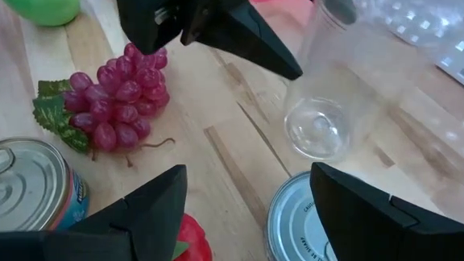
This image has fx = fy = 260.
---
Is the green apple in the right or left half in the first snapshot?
Left.
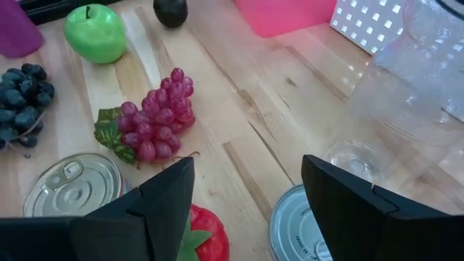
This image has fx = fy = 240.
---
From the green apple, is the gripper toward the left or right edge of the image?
Right.
